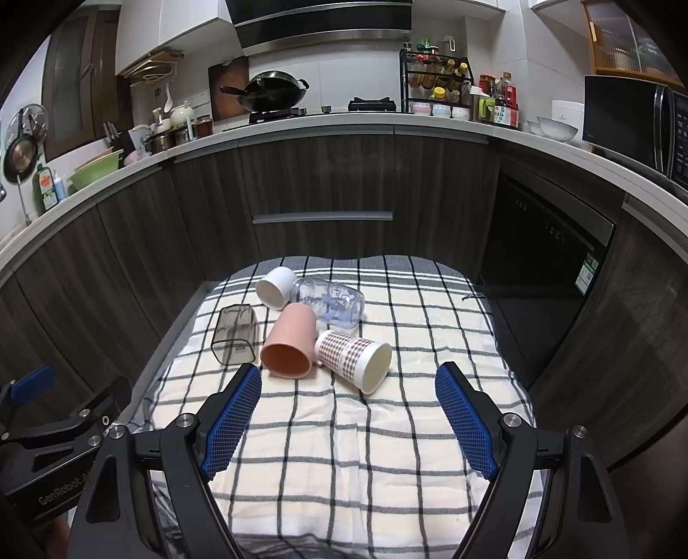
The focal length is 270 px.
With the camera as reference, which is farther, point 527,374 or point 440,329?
point 527,374

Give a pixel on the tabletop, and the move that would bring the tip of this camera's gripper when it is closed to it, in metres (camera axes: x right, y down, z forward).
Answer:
(344, 473), offset (-0.006, 0.172, 0.133)

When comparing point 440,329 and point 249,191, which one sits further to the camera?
point 249,191

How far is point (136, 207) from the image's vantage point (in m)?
0.76

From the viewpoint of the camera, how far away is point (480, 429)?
0.228 ft

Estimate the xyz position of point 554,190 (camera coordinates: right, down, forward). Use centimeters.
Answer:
(53.2, -27.2, 49.0)

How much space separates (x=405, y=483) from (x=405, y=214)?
944mm

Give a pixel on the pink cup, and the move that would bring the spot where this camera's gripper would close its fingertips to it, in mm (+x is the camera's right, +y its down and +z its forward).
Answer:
[288,341], offset (-81, 24, 214)

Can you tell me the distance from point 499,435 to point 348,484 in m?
0.26

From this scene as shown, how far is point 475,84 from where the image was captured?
2.857 ft

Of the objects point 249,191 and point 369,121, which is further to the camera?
point 249,191

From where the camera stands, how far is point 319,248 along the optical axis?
1.14 meters

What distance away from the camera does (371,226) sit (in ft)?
3.44

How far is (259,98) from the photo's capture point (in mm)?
884

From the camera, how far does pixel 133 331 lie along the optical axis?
31.12 inches

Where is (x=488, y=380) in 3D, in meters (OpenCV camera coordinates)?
(0.214, 0.128, 0.348)

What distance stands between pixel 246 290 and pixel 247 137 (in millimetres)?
683

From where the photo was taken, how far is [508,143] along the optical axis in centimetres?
68.1

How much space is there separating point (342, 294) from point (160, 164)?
3.535ft
